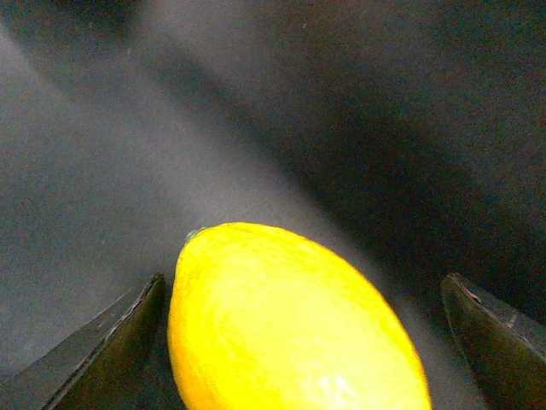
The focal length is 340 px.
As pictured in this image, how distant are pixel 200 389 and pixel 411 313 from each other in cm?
8.1

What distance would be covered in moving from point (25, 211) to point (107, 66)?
6.4 cm

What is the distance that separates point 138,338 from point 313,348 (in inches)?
1.78

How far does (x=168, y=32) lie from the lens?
0.468 ft

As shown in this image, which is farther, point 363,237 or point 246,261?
point 363,237

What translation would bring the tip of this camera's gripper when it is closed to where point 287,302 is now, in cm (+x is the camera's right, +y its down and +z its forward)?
(-0.5, -0.4, -3.2)

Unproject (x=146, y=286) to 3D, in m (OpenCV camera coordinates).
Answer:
(-0.034, 0.021, 0.090)

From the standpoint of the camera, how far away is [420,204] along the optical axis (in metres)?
0.137

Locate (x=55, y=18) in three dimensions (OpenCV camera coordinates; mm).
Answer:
(-90, -78, 138)

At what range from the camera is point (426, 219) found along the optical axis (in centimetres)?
13.5

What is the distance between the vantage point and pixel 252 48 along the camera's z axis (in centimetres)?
14.6

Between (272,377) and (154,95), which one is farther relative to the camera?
(154,95)

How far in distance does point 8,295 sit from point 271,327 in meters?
0.099

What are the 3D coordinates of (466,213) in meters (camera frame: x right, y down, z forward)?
(0.077, 0.002, 0.135)

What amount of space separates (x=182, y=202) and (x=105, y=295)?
0.133ft

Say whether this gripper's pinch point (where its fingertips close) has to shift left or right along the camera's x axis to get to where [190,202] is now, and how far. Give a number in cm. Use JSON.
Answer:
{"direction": "left", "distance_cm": 3.8}

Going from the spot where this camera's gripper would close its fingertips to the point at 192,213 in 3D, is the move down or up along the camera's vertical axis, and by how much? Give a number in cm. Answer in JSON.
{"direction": "up", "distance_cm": 2.1}

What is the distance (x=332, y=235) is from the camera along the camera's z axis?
129mm

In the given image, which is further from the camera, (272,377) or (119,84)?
(119,84)

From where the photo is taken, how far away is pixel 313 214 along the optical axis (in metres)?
0.130

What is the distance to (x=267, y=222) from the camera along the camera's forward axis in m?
0.126

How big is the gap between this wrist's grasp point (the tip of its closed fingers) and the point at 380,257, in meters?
0.043

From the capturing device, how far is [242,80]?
5.58 inches

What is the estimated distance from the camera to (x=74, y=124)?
12.9 cm

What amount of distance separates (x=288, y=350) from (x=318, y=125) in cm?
10.1
